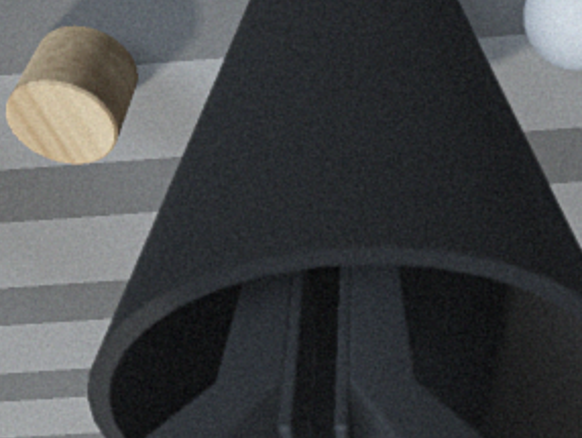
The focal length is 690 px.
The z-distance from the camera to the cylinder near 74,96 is 17.3 centimeters.
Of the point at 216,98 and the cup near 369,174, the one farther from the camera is the point at 216,98.
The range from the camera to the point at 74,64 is 17.6 centimeters.
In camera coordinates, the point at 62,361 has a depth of 31.2 centimeters.
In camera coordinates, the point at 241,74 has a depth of 12.5 centimeters.
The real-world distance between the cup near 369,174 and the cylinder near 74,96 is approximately 10.8 centimeters.
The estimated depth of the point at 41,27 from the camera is 18.9 centimeters.
